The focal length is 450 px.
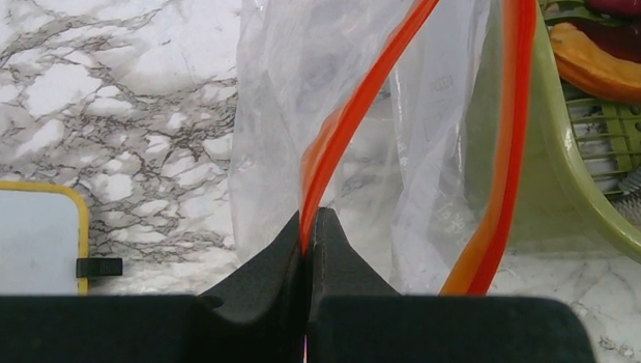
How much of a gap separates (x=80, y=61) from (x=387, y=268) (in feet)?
0.995

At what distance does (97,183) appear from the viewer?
352 millimetres

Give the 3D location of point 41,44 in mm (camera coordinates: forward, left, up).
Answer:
(374, 233, 115)

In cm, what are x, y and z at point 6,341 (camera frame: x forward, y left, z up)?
(3.4, 2.3, -1.2)

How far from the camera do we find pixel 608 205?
197mm

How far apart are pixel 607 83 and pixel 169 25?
36.6 cm

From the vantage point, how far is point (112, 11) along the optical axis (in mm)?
385

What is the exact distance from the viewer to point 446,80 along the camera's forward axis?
0.449 feet

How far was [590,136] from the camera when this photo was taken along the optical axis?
0.366 m

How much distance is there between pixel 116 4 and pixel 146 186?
0.166 m

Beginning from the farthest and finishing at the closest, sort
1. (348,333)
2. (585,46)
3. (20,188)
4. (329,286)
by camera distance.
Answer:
1. (585,46)
2. (20,188)
3. (329,286)
4. (348,333)

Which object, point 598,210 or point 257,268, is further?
point 598,210

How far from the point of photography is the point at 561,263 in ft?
1.191

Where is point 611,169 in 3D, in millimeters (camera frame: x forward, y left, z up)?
(361, -241, 10)

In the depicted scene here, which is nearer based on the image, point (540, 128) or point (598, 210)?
point (598, 210)

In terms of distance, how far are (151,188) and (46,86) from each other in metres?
0.124

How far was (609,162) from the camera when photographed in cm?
36.4

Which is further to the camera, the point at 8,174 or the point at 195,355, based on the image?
the point at 8,174

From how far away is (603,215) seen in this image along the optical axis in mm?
196

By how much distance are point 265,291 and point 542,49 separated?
196 mm

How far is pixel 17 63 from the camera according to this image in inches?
14.52

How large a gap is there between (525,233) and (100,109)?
36.1cm

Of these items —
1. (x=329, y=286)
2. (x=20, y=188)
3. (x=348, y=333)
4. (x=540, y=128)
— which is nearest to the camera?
(x=348, y=333)
